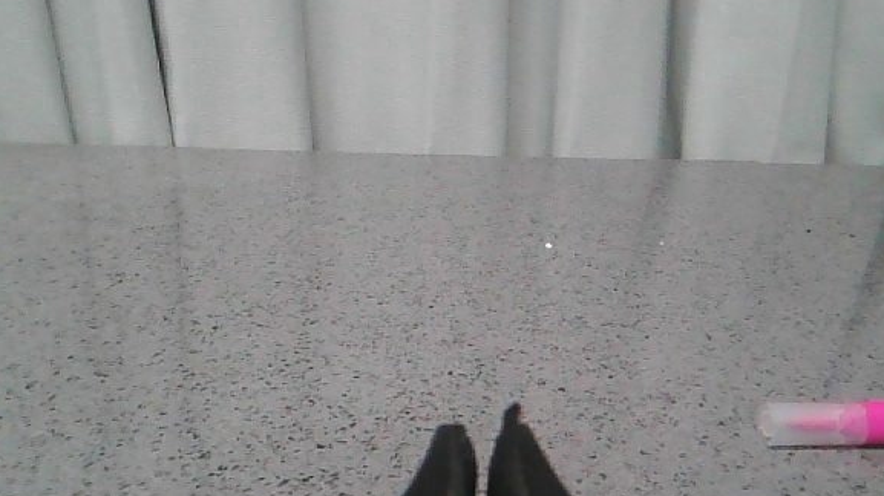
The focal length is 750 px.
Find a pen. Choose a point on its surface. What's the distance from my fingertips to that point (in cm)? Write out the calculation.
Where the fingertips would meet: pixel (482, 478), depth ~ 11.6 cm
Pen: pixel (857, 423), depth ~ 27.3 cm
Ahead = object depth - fingertip depth = 27.3 - 11.6 = 15.7 cm
Right of the fingertips ~ 13.4 cm
Down from the fingertips ~ 2.4 cm
Distance = sqrt(ahead**2 + right**2 + down**2) = sqrt(15.7**2 + 13.4**2 + 2.4**2) = 20.8 cm
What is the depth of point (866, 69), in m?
0.680
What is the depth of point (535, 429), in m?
0.276
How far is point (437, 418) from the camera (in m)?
0.279
